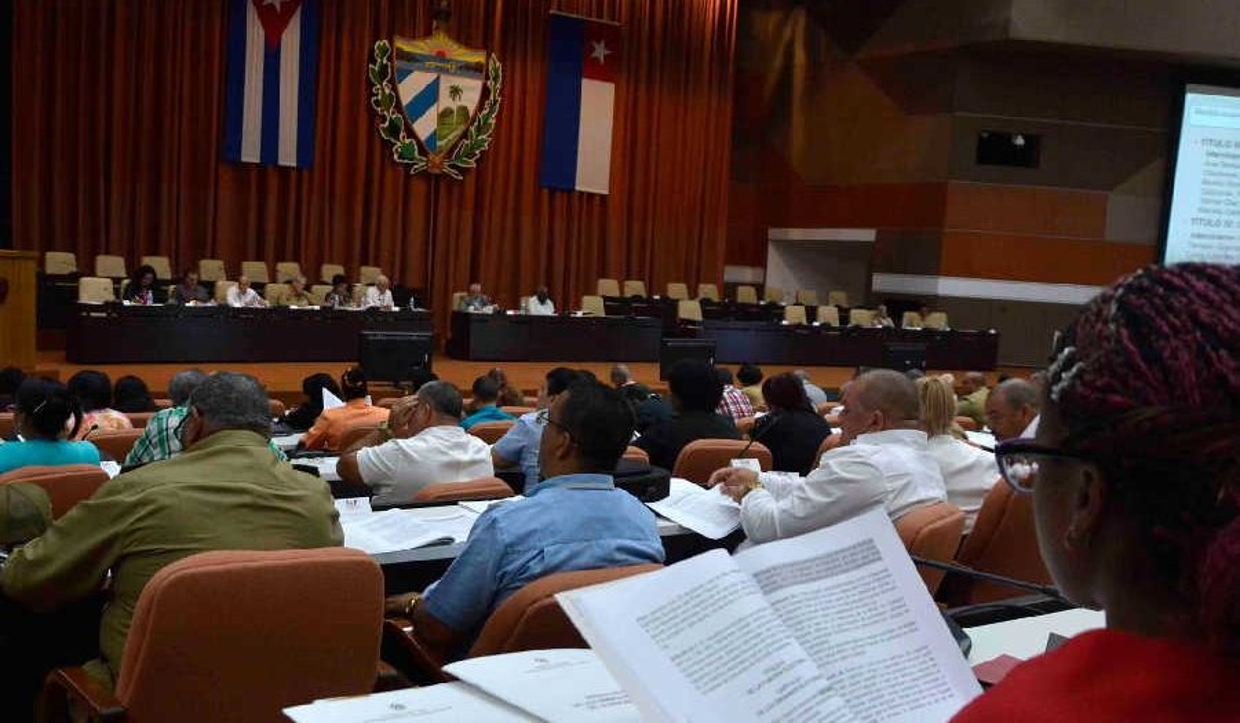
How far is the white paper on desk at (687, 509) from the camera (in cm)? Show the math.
Edges: (647, 504), (740, 527)
Actual size ≈ 26.9 cm
Size in pixels = sqrt((740 - 647)^2 + (527 - 504)^2) = 96 px
Focal length ≈ 1140 px
Distance from the camera = focal length * actual size / size in pixels = 1140 * 26.9 / 96 = 319.4 cm
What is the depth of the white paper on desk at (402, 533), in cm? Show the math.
Edges: (344, 533), (478, 515)
Actual size ≈ 34.8 cm
Size in pixels = sqrt((478 - 344)^2 + (533 - 515)^2) = 135 px
Distance from the camera = focal length * actual size / size in pixels = 1140 * 34.8 / 135 = 293.9 cm
